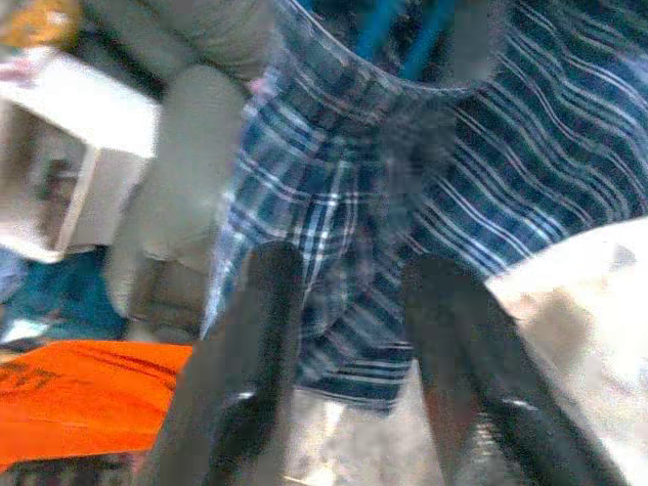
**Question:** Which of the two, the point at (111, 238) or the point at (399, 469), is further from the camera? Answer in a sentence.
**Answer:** Depth comparison of the point at (111, 238) and the point at (399, 469): the farther is the point at (111, 238).

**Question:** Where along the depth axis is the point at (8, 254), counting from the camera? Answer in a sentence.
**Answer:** Along the camera's viewing axis, the point at (8, 254) is 1.000 metres out.

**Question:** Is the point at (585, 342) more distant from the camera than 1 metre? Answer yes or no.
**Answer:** no

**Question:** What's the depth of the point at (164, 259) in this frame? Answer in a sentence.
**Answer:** Looking through the camera, the point at (164, 259) is about 0.839 metres away.

